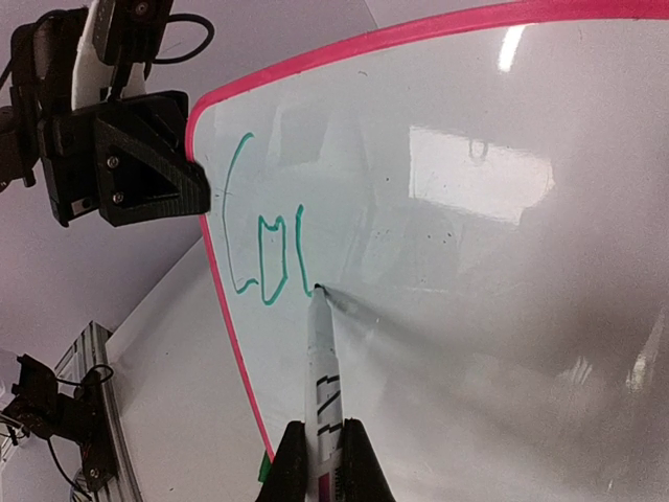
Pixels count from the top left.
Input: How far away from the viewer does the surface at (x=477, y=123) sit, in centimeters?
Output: 7.8 centimeters
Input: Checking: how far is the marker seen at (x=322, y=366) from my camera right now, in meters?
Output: 0.098 meters
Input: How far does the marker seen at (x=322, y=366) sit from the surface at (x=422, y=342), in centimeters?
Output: 3.7 centimeters
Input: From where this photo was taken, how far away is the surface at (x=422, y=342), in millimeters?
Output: 114 millimeters
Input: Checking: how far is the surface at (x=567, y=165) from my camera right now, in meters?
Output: 0.069 meters
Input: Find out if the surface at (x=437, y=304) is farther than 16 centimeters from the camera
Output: nope
